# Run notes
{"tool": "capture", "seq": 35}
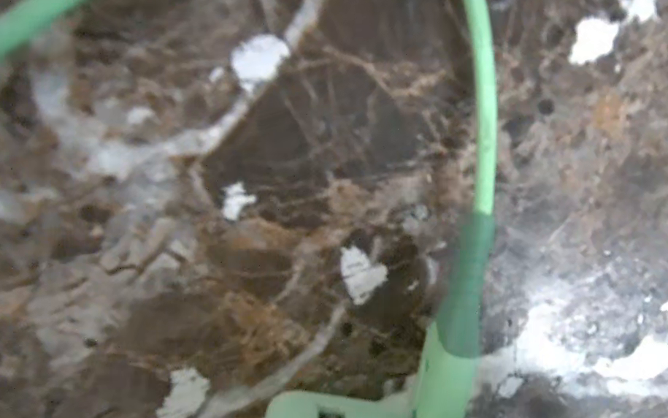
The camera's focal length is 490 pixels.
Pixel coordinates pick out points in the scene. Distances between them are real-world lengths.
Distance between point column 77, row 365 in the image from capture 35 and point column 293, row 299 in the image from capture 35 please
0.038 metres
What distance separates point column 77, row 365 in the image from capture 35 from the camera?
0.096 metres
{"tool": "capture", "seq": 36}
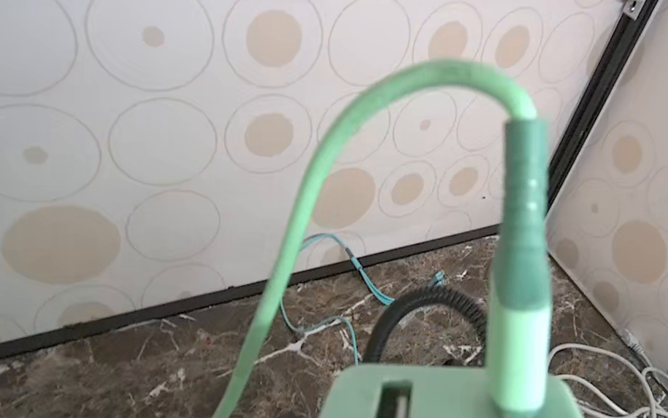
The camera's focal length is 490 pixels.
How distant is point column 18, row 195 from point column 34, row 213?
0.025 metres
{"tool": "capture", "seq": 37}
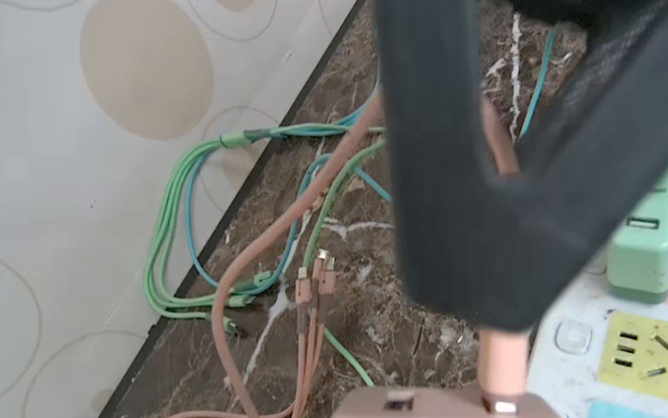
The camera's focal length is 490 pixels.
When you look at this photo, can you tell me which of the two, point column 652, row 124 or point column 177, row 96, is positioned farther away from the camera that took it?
point column 177, row 96
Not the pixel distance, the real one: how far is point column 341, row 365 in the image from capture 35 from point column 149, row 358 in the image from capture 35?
0.034 metres
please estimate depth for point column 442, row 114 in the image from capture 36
0.712 metres
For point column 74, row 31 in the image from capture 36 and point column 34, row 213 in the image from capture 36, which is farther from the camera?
point column 34, row 213 in the image from capture 36
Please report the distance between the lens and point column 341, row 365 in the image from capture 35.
0.096 metres
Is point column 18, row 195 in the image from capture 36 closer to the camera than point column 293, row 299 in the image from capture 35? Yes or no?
no
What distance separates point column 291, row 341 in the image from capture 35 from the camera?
0.096 metres
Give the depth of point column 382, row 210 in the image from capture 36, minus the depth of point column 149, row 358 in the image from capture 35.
0.693 metres
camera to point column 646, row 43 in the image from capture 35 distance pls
0.092 metres
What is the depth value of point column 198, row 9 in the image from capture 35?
0.092 metres
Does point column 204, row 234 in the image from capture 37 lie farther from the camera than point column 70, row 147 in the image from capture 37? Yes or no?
yes
